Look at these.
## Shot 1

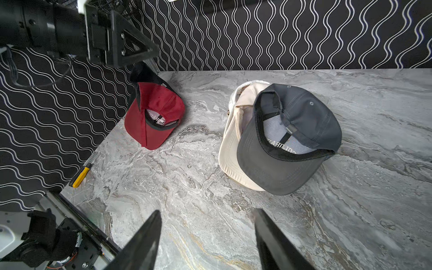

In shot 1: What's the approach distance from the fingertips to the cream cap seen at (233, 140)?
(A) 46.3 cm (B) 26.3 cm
B
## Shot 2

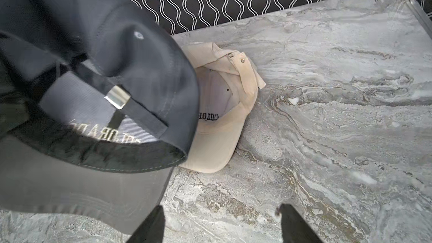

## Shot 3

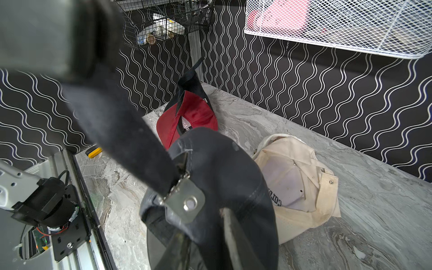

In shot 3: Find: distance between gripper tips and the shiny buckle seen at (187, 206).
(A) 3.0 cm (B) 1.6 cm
A
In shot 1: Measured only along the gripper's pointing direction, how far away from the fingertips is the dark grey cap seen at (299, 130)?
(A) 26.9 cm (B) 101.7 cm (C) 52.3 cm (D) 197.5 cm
A
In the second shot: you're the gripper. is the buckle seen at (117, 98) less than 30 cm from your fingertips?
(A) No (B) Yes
B
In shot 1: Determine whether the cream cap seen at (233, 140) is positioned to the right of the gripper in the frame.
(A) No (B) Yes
B
